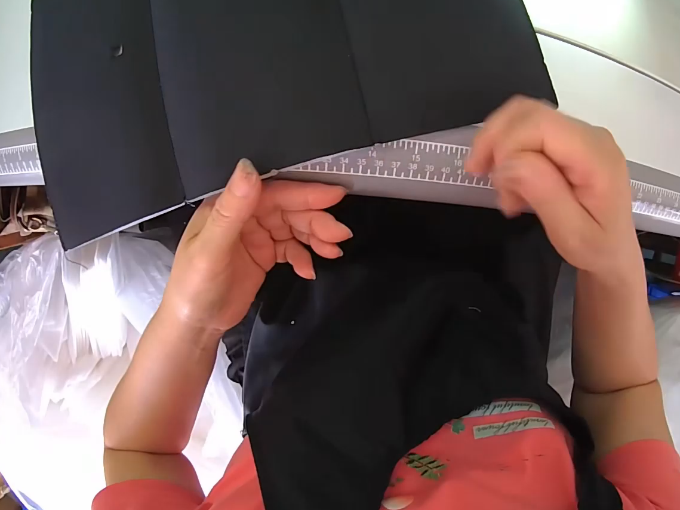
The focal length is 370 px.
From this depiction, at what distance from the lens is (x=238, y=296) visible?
0.785 ft

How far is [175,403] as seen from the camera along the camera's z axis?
25.0 cm

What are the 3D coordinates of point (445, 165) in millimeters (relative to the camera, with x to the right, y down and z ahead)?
(62, -53, 206)

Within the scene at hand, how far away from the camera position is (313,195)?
0.708ft

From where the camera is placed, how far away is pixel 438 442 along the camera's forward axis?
0.216m

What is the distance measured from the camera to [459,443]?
21.0 centimetres

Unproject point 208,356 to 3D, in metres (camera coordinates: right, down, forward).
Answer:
(-0.100, 0.077, 0.259)

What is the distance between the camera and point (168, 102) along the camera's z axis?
19.1cm

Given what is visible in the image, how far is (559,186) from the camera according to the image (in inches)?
5.39

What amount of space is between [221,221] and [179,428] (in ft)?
0.673

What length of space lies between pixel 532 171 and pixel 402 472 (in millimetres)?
186

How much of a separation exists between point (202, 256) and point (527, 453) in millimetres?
234

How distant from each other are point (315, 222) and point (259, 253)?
0.052m

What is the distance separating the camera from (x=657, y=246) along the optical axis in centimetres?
80.2

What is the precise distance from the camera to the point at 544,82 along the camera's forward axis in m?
0.182

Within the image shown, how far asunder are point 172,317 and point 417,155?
7.02 inches

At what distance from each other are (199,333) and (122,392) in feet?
0.381

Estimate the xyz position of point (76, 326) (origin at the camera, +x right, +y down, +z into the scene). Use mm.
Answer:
(-433, 118, 479)
